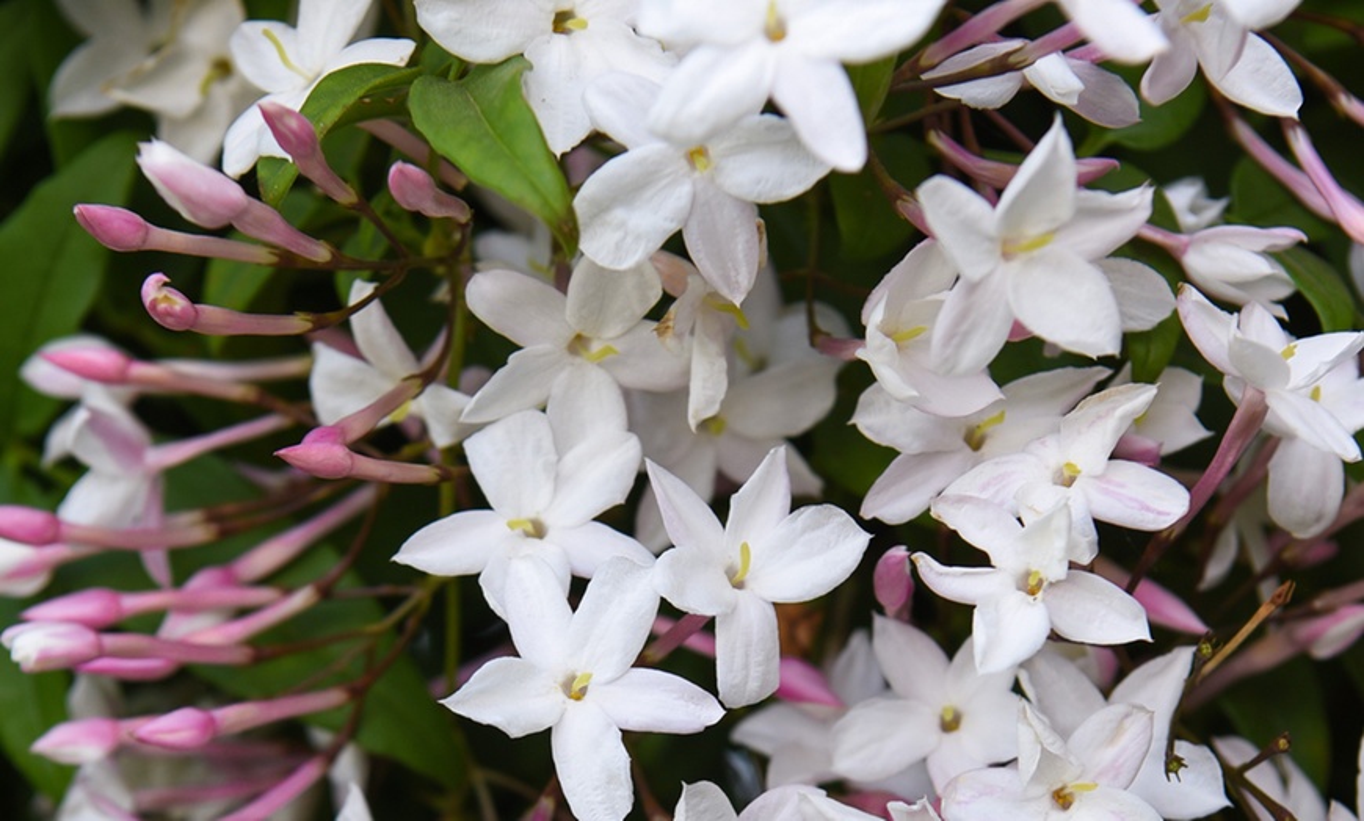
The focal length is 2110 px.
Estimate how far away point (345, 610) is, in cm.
20.8
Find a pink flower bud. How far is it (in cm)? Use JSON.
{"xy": [192, 185], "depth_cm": 15.9}
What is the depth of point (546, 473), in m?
0.17
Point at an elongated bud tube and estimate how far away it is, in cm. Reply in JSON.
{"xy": [232, 718], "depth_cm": 18.9}
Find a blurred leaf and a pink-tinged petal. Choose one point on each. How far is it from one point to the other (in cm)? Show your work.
Blurred leaf: at (496, 141), depth ≈ 15.4 cm
Pink-tinged petal: at (656, 702), depth ≈ 16.0 cm
Difference in the image plane ≈ 4.3 cm
Depth difference = 16.0 - 15.4 = 0.6 cm
Distance = sqrt(difference in the image plane^2 + depth difference^2) = sqrt(4.3^2 + 0.6^2) = 4.3 cm
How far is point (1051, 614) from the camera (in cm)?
15.9
